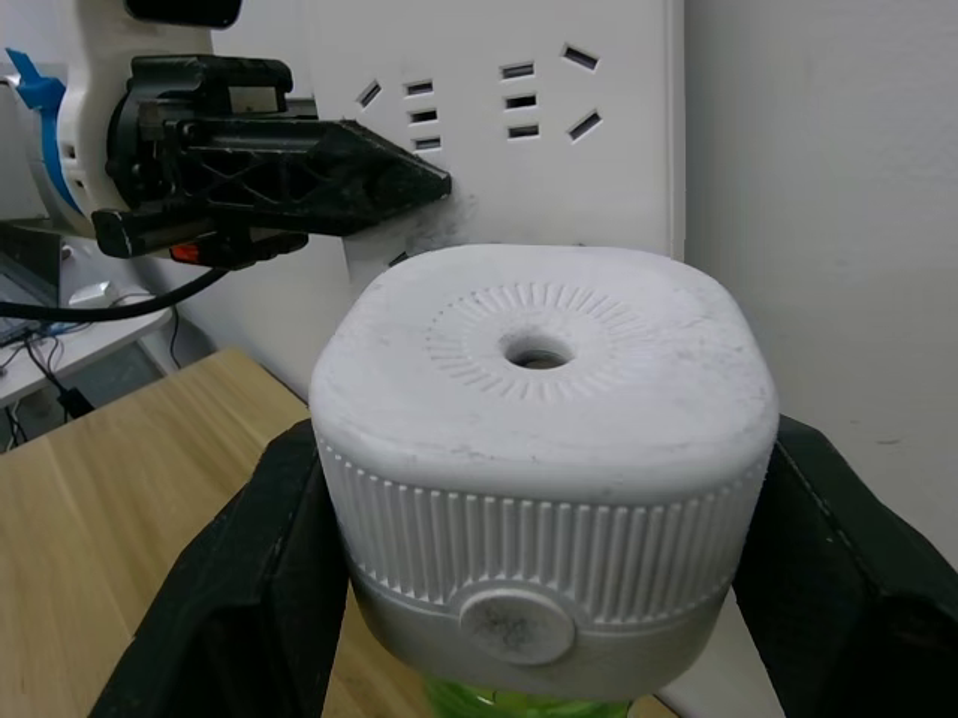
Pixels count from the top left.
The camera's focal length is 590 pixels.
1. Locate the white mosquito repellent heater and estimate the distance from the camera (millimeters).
(539, 433), 61 mm
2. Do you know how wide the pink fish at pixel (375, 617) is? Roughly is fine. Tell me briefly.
This photo doesn't show any pink fish.
